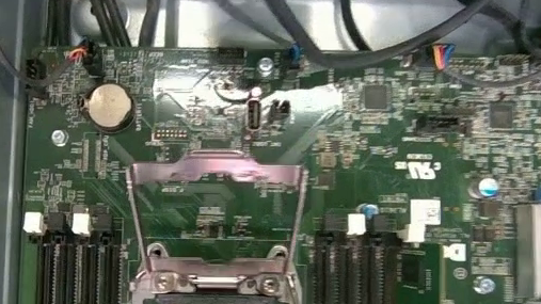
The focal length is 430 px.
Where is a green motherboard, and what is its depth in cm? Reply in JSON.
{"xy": [409, 302], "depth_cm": 17.3}
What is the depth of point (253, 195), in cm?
19.3
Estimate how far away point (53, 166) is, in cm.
19.5
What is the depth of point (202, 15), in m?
0.21
